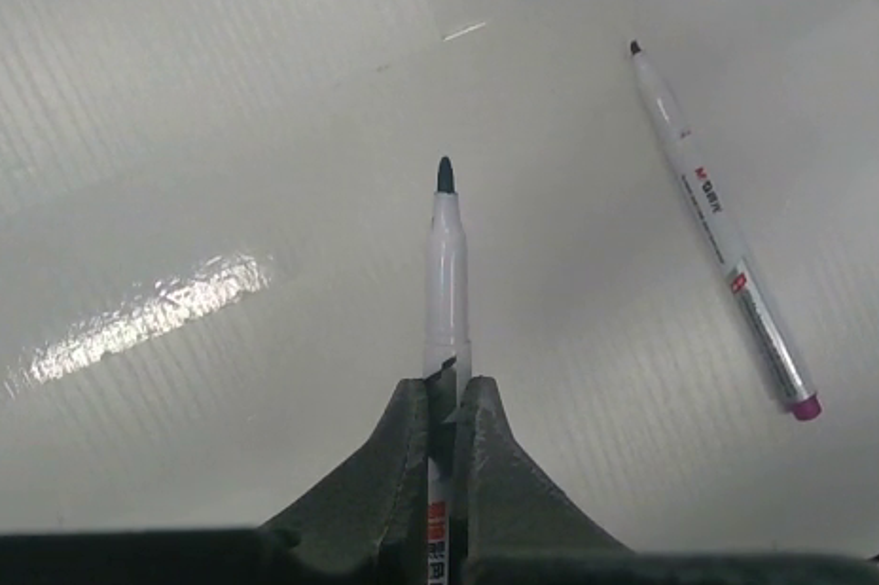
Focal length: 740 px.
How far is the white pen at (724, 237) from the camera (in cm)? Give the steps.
True size ≈ 13.2 cm
Edges: (632, 45), (811, 419)
Apparent size = √((811 - 632)² + (419 - 45)²) = 415 px
Depth = focal length · true size / apparent size = 740 · 13.2 / 415 = 23.5 cm
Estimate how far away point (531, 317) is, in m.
0.23
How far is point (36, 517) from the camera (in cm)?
21.4
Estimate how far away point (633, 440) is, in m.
0.23
